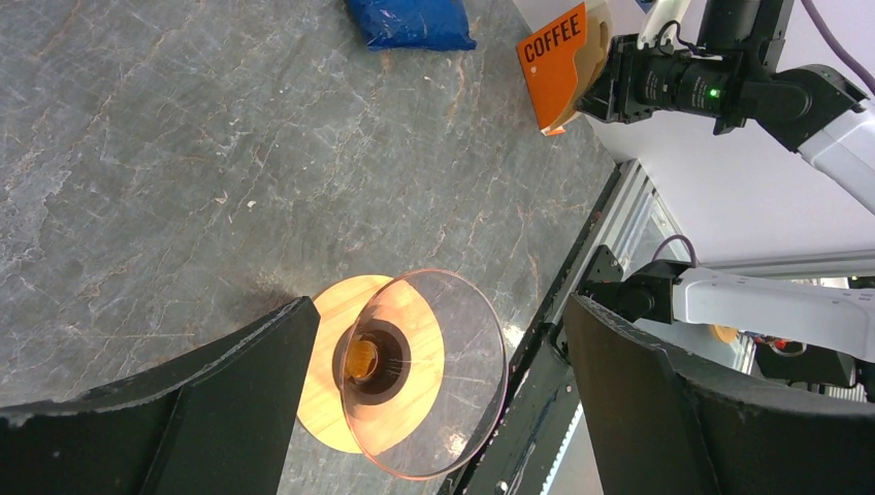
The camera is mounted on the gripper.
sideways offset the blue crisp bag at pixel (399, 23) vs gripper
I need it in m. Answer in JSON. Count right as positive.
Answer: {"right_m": -0.045}
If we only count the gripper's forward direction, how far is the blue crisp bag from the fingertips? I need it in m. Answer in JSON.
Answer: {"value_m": 0.412}
